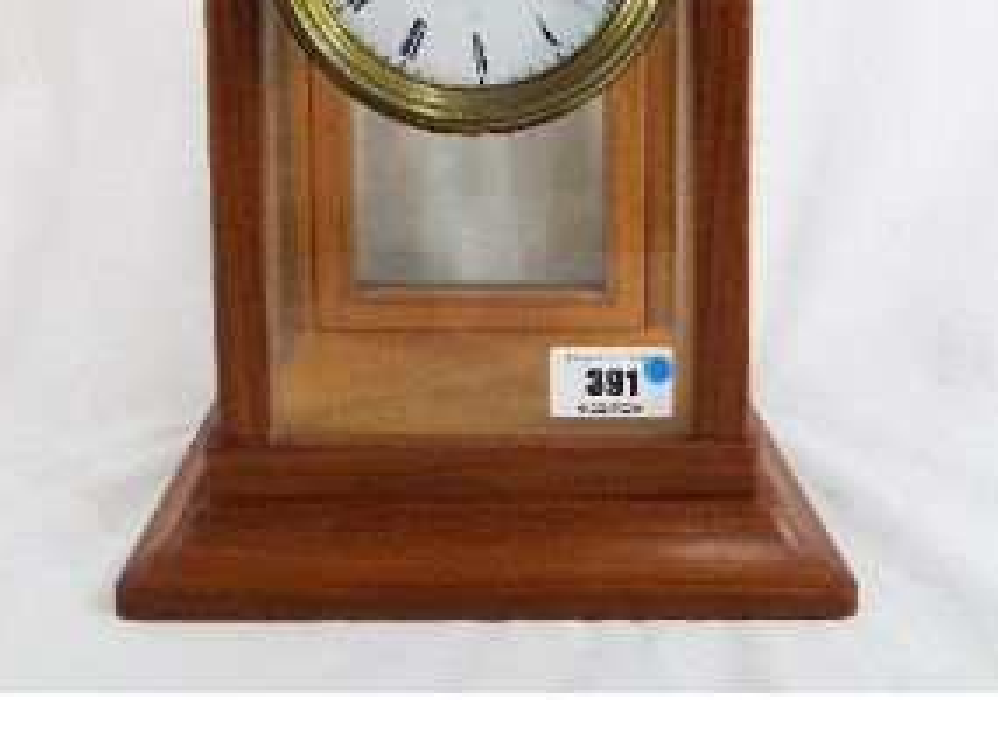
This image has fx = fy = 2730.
The actual distance between the mantel clock @ [484, 89] and the stepped wooden base @ [488, 561] is close to 148 millimetres.
The span of the stepped wooden base along its longest direction is 224 millimetres.
